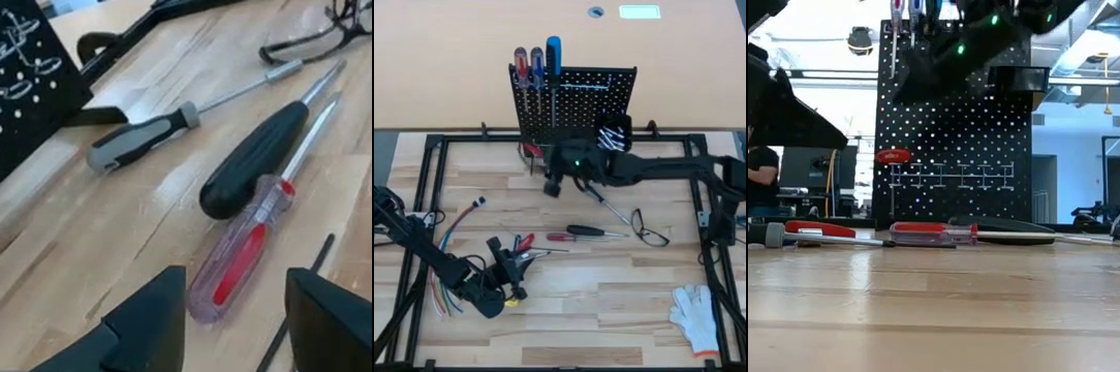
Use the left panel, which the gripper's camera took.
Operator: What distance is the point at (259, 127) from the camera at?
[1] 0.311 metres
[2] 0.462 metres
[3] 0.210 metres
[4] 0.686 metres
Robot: [1] 0.311 metres
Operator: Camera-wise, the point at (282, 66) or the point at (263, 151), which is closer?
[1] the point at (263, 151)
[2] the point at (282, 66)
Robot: [1] the point at (263, 151)
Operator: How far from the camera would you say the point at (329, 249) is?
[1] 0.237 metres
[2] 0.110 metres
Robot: [1] 0.237 metres
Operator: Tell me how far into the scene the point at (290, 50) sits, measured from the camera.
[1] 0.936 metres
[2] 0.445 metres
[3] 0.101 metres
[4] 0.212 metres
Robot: [2] 0.445 metres
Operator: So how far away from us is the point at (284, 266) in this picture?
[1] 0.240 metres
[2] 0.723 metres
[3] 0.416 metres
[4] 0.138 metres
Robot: [1] 0.240 metres
